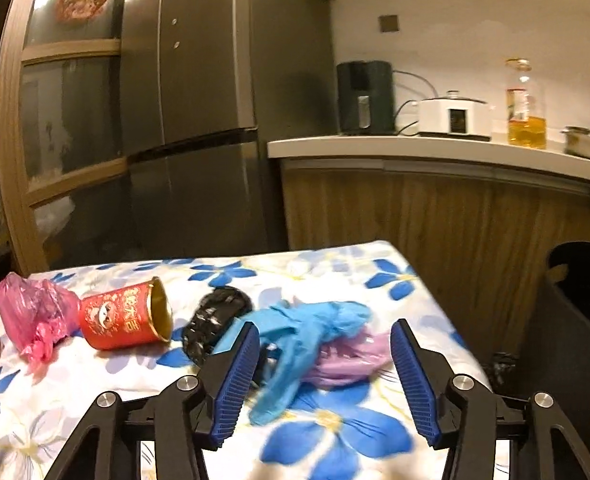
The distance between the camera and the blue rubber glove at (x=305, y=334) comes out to 18 cm.
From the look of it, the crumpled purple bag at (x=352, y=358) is 19 cm from the camera.
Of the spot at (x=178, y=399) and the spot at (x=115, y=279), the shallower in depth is the spot at (x=178, y=399).
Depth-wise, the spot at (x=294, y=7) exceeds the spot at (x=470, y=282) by 14 cm.
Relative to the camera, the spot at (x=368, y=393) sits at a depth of 18 cm.
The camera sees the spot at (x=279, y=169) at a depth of 90 cm.
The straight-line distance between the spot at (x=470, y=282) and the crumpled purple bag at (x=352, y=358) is 66 cm.
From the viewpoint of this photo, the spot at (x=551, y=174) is 48 cm away.
